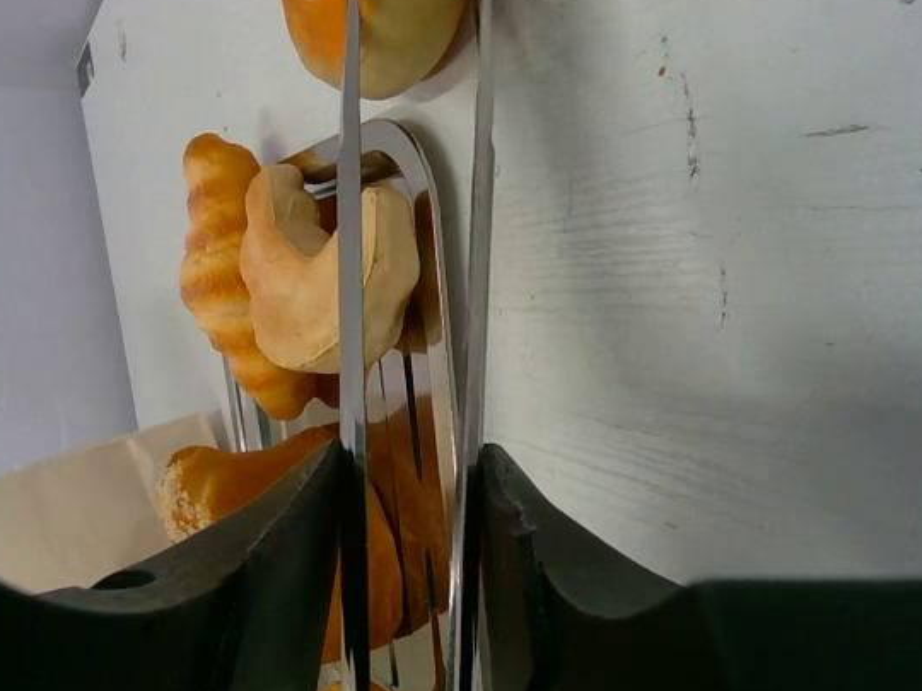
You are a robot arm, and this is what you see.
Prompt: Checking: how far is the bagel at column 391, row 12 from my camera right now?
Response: 182 mm

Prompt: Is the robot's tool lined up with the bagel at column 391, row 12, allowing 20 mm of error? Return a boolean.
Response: false

